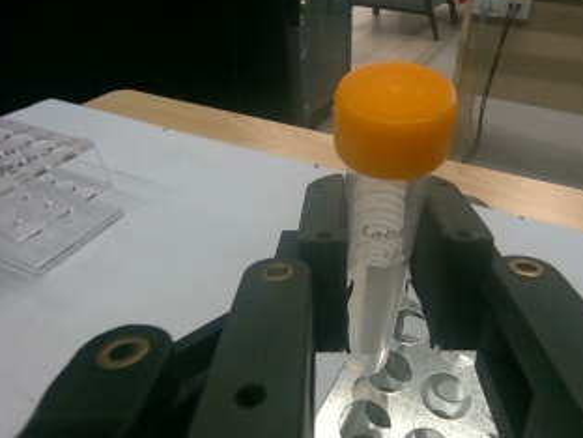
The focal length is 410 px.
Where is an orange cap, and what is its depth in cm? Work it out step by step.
Pixel: (395, 105)
Opposite edges: (335, 120), (453, 120)
Size in the image = 453 - 335 = 118 px
Physical size: about 1.7 cm
Distance = focal length * physical size / size in the image = 410 * 1.7 / 118 = 5.9 cm
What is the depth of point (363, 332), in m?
0.10
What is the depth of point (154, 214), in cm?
35.3
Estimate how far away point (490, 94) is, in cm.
141.8
